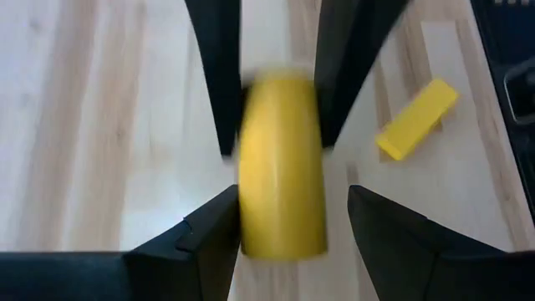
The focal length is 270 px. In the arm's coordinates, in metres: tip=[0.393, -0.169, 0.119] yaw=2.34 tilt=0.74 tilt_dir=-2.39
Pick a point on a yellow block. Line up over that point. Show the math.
Yellow block: at (410, 128)
Spot straight below the gripper: (294, 200)
Offset right in the picture: about 0.102 m
Offset up in the picture: about 0.075 m
Picture right, in the arm's axes = (cos(yaw), sin(yaw)) = (cos(2.34), sin(2.34)) = (-0.696, 0.718)
Picture up, in the arm's axes = (-sin(yaw), cos(yaw)) = (-0.718, -0.696)
Move = offset right * picture right + offset up * picture up = 0.102 * (-0.696, 0.718) + 0.075 * (-0.718, -0.696) = (-0.125, 0.021) m
Target = tip + move = (0.393, -0.169) + (-0.125, 0.021) = (0.268, -0.148) m
Length of the move = sqrt((-0.125)^2 + 0.021^2) = 0.127 m
Lined up to begin with (within 0.02 m)? 0.127 >= 0.02, so no
